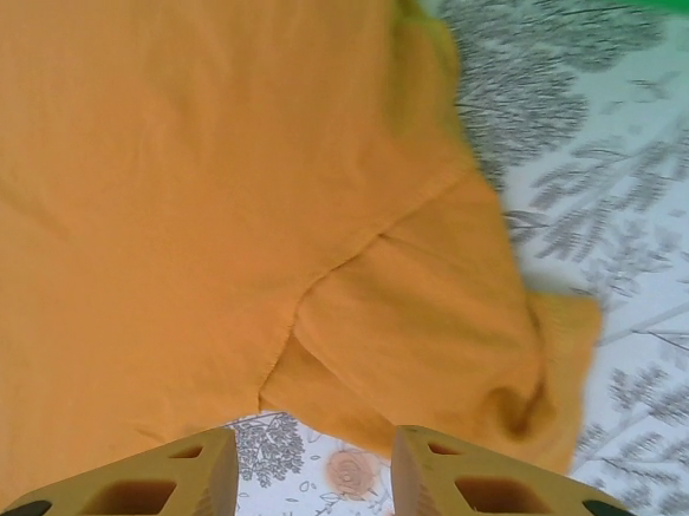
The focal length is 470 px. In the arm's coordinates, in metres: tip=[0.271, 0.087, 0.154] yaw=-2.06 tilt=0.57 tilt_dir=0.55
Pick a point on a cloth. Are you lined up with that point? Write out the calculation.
Cloth: pixel (205, 219)
Where the gripper would land: (453, 316)
Offset right in the picture ~ -0.149 m
Offset up in the picture ~ 0.039 m
Picture right, in the arm's axes = (cos(yaw), sin(yaw)) = (cos(-2.06), sin(-2.06)) = (-0.470, -0.883)
Picture up, in the arm's axes = (-sin(yaw), cos(yaw)) = (0.883, -0.470)
Move = offset right * picture right + offset up * picture up = -0.149 * (-0.470, -0.883) + 0.039 * (0.883, -0.470) = (0.104, 0.113) m
New position = tip + move = (0.271, 0.087) + (0.104, 0.113) = (0.375, 0.200) m
Distance to move = sqrt(0.104**2 + 0.113**2) = 0.154 m
Lined up (within 0.02 m)? 0.154 >= 0.02, so no
